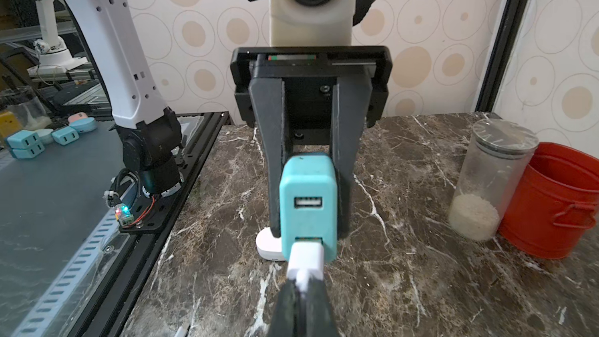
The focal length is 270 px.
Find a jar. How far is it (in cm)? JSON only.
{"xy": [502, 143], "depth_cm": 31.4}
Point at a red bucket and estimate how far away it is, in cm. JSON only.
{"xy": [566, 187], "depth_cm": 30.9}
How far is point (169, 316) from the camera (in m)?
0.33
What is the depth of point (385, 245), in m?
0.39
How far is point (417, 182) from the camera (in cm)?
49.9
